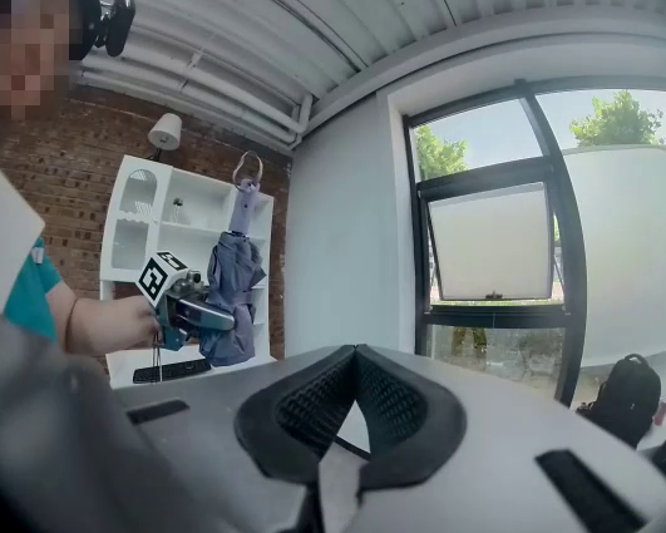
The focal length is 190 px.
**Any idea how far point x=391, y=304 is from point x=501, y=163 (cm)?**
107.2 cm

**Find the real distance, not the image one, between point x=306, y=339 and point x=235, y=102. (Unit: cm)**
194.9 cm

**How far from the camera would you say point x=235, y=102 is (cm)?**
109.6 cm

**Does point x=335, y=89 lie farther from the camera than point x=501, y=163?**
Yes

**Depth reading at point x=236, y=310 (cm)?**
29.5 cm

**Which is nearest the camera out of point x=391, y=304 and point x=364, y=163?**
Point x=391, y=304

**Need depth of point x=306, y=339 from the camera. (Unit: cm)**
150.6 cm

